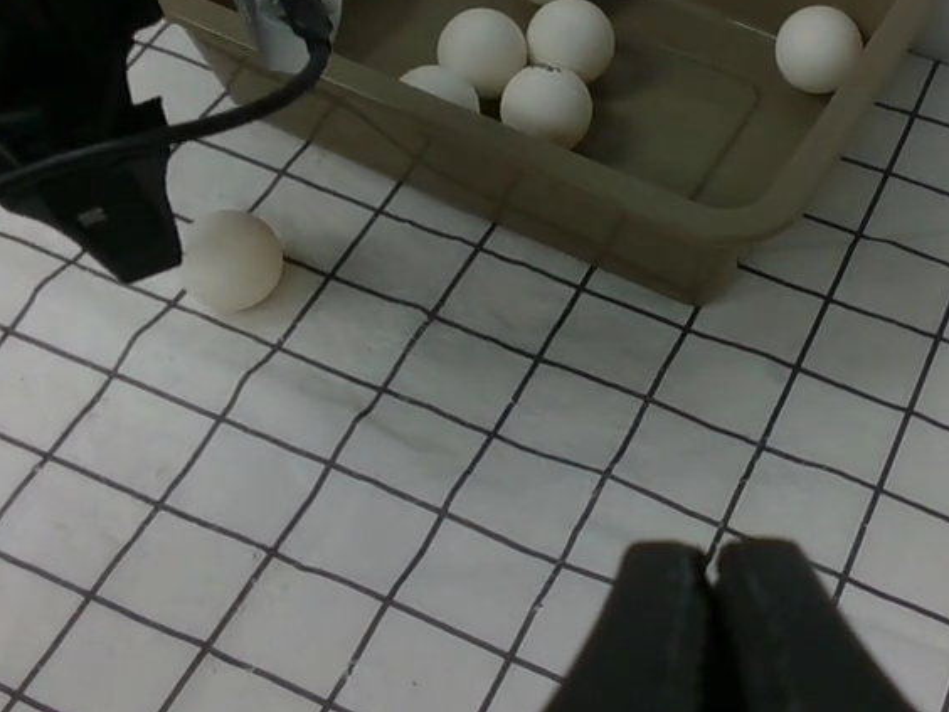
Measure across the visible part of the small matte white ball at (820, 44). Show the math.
Physical size ≈ 4.0 cm
Endpoints: (786, 79), (849, 16)
Size in pixels = √((849 - 786)² + (79 - 16)²) = 89 px
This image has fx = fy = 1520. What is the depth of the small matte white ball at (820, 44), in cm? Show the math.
Distance = focal length · physical size / size in pixels = 1520 · 4.0 / 89 = 68.3 cm
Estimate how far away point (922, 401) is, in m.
0.607
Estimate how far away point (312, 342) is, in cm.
60.8
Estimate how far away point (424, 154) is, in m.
0.628
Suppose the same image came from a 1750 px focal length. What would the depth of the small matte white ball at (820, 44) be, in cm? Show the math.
Distance = focal length · physical size / size in pixels = 1750 · 4.0 / 89 = 78.7 cm
